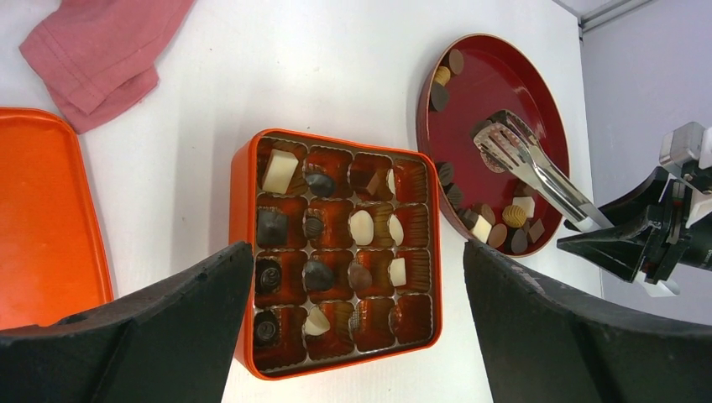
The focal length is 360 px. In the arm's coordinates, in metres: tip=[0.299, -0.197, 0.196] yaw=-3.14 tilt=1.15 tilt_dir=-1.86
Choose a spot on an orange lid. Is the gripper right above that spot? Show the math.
Orange lid: pixel (55, 283)
Spot straight below the gripper: (238, 259)
Offset right in the image ≈ -0.116 m
Offset up in the image ≈ -0.017 m
Image right, in the arm's axes = (cos(yaw), sin(yaw)) = (cos(-3.14), sin(-3.14)) = (-1.000, -0.002)
Image up, in the arm's axes = (-sin(yaw), cos(yaw)) = (0.002, -1.000)
Move = offset right × image right + offset up × image up = -0.116 × (-1.000, -0.002) + (-0.017) × (0.002, -1.000) = (0.116, 0.017) m
Goal = tip + move = (0.299, -0.197) + (0.116, 0.017) = (0.415, -0.180) m
Distance to move = √(0.116² + 0.017²) = 0.117 m
Lined up (within 0.02 m)? 0.117 ≥ 0.02, so no
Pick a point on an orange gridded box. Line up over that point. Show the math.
Orange gridded box: pixel (384, 316)
Spot straight below the gripper: (238, 259)
Offset right in the image ≈ 0.119 m
Offset up in the image ≈ -0.049 m
Image right, in the arm's axes = (cos(yaw), sin(yaw)) = (cos(-3.14), sin(-3.14)) = (-1.000, -0.002)
Image up, in the arm's axes = (-sin(yaw), cos(yaw)) = (0.002, -1.000)
Move = offset right × image right + offset up × image up = 0.119 × (-1.000, -0.002) + (-0.049) × (0.002, -1.000) = (-0.119, 0.049) m
Goal = tip + move = (0.299, -0.197) + (-0.119, 0.049) = (0.180, -0.148) m
Distance to move = √((-0.119)² + 0.049²) = 0.129 m
Lined up before moving (within 0.02 m)? 0.129 ≥ 0.02, so no
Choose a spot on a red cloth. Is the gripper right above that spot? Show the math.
Red cloth: pixel (95, 45)
Spot straight below the gripper: (238, 259)
Offset right in the image ≈ -0.110 m
Offset up in the image ≈ 0.136 m
Image right, in the arm's axes = (cos(yaw), sin(yaw)) = (cos(-3.14), sin(-3.14)) = (-1.000, -0.002)
Image up, in the arm's axes = (-sin(yaw), cos(yaw)) = (0.002, -1.000)
Move = offset right × image right + offset up × image up = -0.110 × (-1.000, -0.002) + 0.136 × (0.002, -1.000) = (0.110, -0.136) m
Goal = tip + move = (0.299, -0.197) + (0.110, -0.136) = (0.409, -0.333) m
Distance to move = √(0.110² + (-0.136)²) = 0.175 m
Lined up (within 0.02 m)? 0.175 ≥ 0.02, so no
